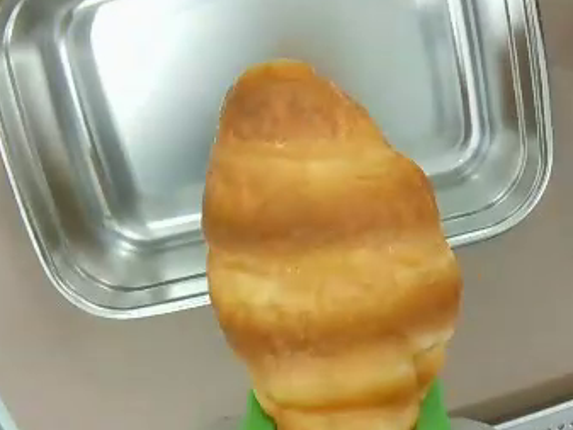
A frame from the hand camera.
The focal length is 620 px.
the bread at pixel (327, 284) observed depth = 0.104 meters
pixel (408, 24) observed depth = 0.235 meters
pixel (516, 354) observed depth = 0.294 meters
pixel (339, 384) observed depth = 0.105 meters
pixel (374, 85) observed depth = 0.244 meters
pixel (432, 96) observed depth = 0.245 meters
